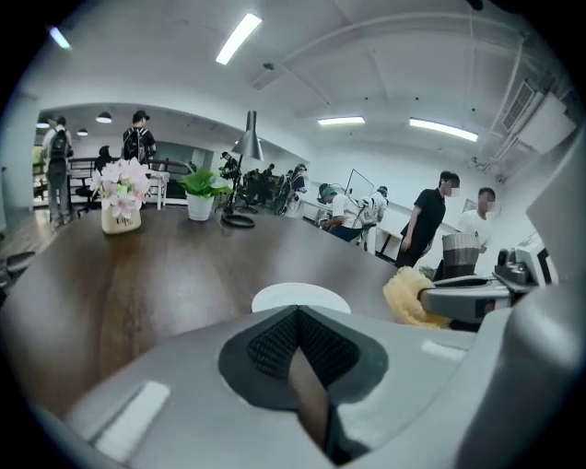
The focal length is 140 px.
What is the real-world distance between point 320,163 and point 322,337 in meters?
4.955

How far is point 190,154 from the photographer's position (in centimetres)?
296.1

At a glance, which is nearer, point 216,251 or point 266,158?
point 216,251

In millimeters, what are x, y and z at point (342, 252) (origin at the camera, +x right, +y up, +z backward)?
(216, -77, -586)

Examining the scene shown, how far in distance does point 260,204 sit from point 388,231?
11.429 feet

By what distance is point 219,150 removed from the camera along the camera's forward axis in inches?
134.42

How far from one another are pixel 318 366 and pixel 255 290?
192 mm

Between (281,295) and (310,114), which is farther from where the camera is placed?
(310,114)

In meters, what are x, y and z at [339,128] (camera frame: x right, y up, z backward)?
(1.320, 3.058, -3.332)

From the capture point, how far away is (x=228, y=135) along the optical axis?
3324 millimetres

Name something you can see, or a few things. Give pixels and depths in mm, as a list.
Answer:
- plate (301, 296): 246 mm
- scrubber (408, 296): 117 mm

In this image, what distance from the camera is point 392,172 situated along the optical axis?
9.315 feet

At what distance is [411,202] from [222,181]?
370.7cm

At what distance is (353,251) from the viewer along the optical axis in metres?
0.644

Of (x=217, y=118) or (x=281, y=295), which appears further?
(x=217, y=118)

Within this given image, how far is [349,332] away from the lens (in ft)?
0.198

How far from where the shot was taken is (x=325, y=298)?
0.251 meters

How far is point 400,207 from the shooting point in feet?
9.485
